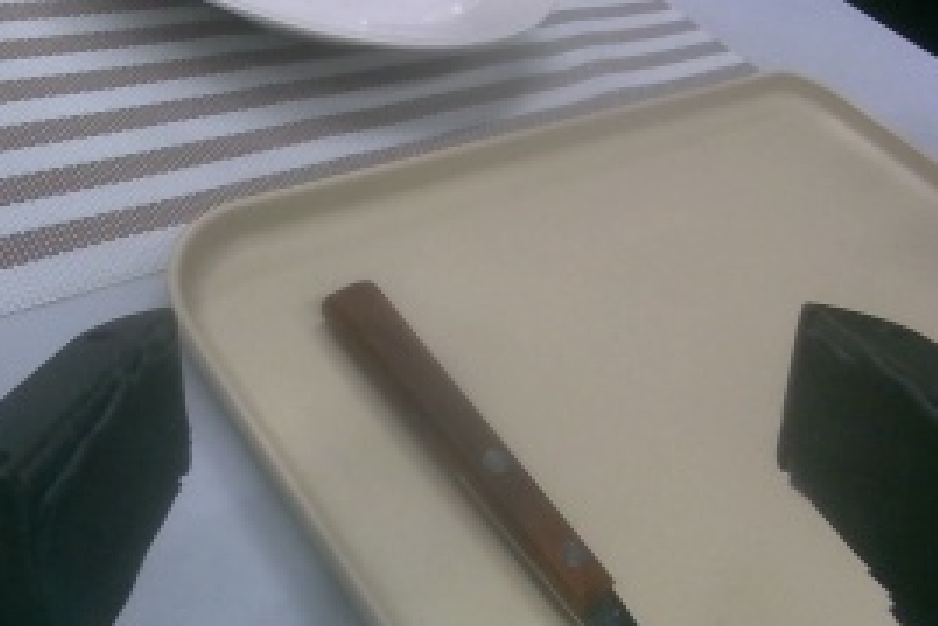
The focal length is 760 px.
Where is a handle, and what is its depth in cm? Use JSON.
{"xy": [365, 319], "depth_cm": 20.1}
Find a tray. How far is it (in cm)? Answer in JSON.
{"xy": [596, 253], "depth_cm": 26.5}
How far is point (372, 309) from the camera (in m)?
0.203
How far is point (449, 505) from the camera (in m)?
0.183
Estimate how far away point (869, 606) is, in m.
0.199
